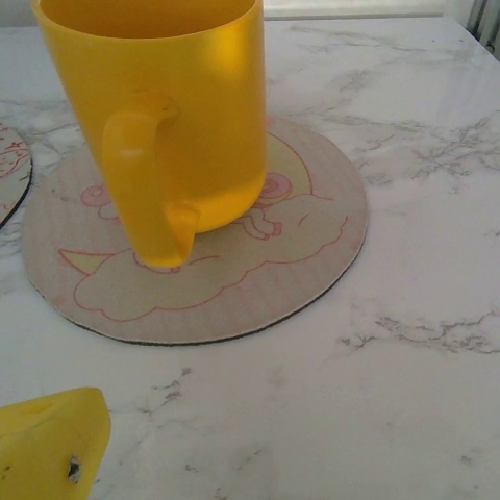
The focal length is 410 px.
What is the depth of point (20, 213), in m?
0.213
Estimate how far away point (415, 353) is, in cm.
17.3
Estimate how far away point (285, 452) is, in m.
0.145
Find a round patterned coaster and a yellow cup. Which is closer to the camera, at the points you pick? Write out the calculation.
Round patterned coaster: at (289, 240), depth ≈ 20.8 cm
Yellow cup: at (163, 94), depth ≈ 13.6 cm
Comparison: 13.6 < 20.8
Closer: yellow cup
